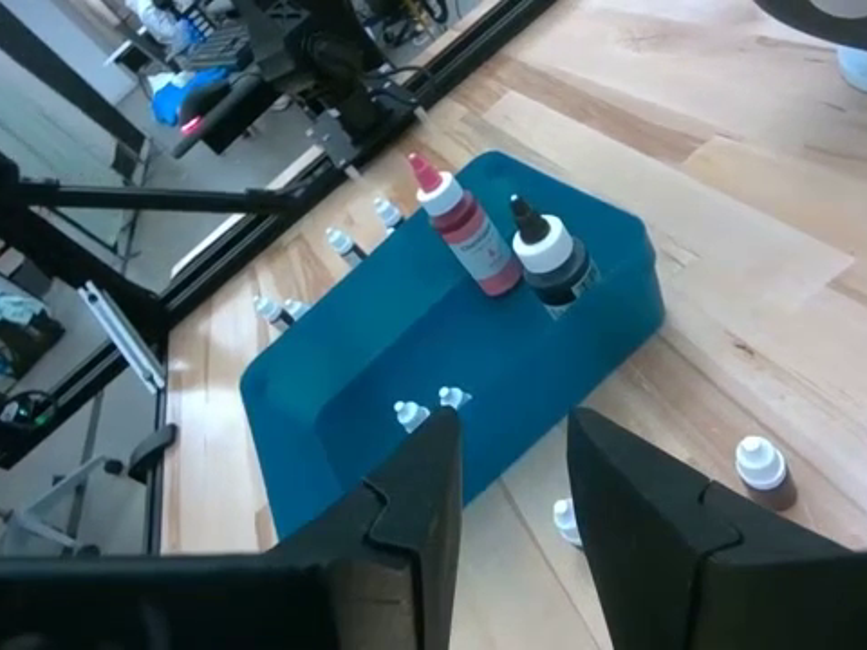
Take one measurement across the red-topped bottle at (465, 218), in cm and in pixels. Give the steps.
Physical size ≈ 3.4 cm
Edges: (441, 236), (483, 207)
Size in pixels = √((483 - 441)² + (236 - 207)²) = 51 px
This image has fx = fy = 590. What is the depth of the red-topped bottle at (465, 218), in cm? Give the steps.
Distance = focal length · physical size / size in pixels = 590 · 3.4 / 51 = 39.3 cm
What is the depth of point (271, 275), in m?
0.667
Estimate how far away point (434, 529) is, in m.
0.068
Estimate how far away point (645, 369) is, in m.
0.330
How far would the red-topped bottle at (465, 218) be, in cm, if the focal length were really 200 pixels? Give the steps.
Distance = focal length · physical size / size in pixels = 200 · 3.4 / 51 = 13.3 cm
